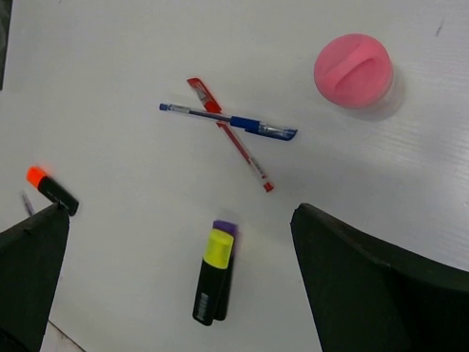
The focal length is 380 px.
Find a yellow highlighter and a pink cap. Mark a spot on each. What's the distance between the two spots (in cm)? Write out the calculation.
Yellow highlighter: pixel (214, 276), depth: about 37.4 cm
Pink cap: pixel (354, 68), depth: about 20.7 cm
Offset in the image plane: about 18.0 cm
Depth offset = 37.4 - 20.7 = 16.7 cm
Straight-line distance = sqrt(offset in the image plane^2 + depth offset^2) = sqrt(18.0^2 + 16.7^2) = 24.6 cm
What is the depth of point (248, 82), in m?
0.378
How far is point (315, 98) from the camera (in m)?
0.344
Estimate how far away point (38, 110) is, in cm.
56.5
